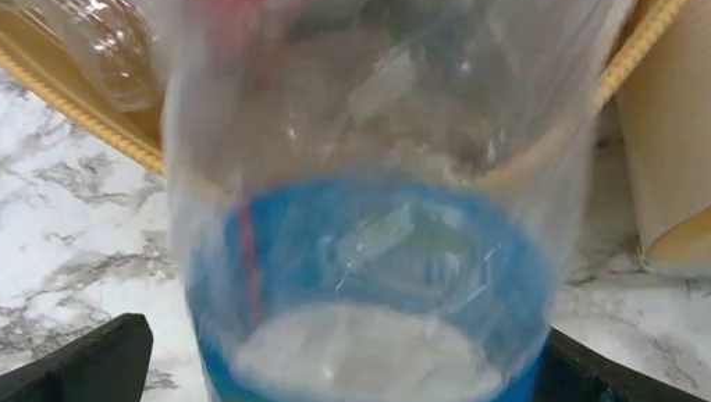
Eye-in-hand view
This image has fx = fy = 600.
1. Camera distance of the spot at pixel 576,373? [m] Just the number.
0.101
2. Depth of the spot at pixel 86,145 from the viewer? [m] Just the number.
0.503
3. Where along the depth axis is the spot at pixel 628,137, counting from the camera? [m] Just the number.
0.339
